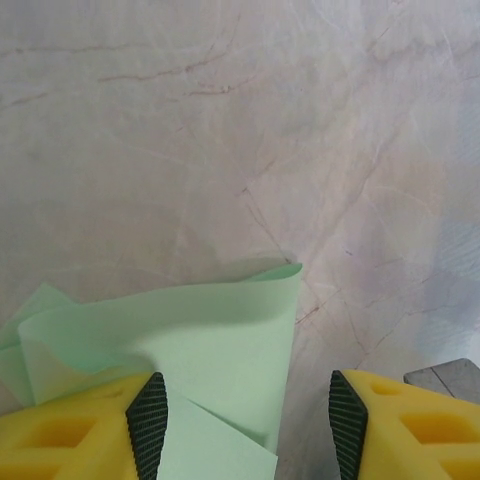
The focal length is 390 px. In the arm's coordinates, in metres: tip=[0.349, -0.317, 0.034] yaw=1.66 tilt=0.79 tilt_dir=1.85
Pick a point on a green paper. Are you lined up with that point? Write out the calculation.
Green paper: pixel (218, 340)
Where the gripper would land, going straight down: (208, 365)
Error right in the image ≈ 0.004 m
Error up in the image ≈ 0.007 m
Image right, in the arm's axes = (cos(yaw), sin(yaw)) = (cos(1.66), sin(1.66)) = (-0.089, 0.996)
Image up, in the arm's axes = (-sin(yaw), cos(yaw)) = (-0.996, -0.089)
Move = error right × image right + error up × image up = 0.004 × (-0.089, 0.996) + 0.007 × (-0.996, -0.089) = (-0.007, 0.003) m
Target = tip + move = (0.349, -0.317) + (-0.007, 0.003) = (0.342, -0.314) m
Length of the move = √((-0.007)² + 0.003²) = 0.008 m
Lined up (within 0.02 m)? 0.008 < 0.02, so yes
